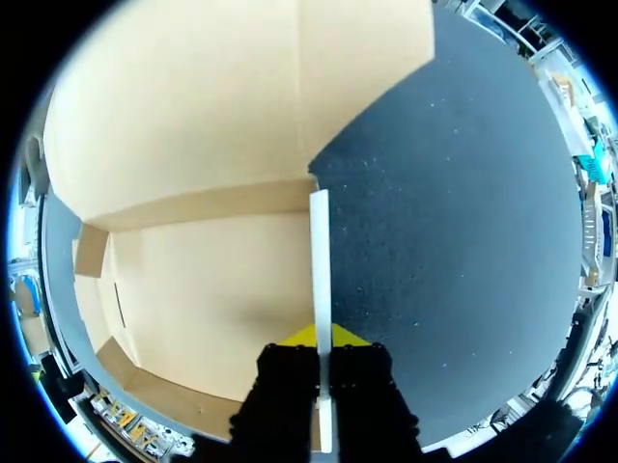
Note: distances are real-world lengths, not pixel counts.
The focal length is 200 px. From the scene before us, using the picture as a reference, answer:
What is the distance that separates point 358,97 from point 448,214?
0.10 metres

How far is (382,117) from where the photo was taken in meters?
0.11

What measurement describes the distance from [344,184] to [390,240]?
0.04 m

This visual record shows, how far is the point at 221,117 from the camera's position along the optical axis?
98 millimetres

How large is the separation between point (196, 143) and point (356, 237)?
117mm

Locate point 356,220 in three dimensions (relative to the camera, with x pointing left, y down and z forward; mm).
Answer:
(-19, -15, 113)

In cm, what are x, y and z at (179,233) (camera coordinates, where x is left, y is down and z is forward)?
(9.2, -0.8, 10.7)

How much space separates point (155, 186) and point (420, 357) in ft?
0.72

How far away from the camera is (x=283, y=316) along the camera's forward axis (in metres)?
0.11

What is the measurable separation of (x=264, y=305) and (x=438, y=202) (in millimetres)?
124

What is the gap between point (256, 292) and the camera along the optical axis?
107 mm

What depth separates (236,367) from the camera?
0.358 ft

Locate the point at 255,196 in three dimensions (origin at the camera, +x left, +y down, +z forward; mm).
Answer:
(35, -26, 100)

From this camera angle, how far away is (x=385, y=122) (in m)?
0.11

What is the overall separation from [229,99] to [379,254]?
0.14 metres

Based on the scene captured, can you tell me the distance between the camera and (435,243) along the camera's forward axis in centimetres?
11.3

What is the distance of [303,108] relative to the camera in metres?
0.10

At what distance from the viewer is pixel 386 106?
0.11m
